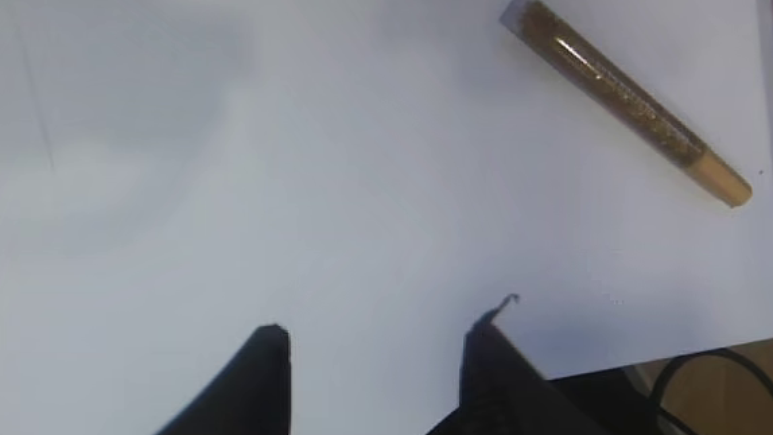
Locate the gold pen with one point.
(624,98)
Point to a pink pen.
not in the image
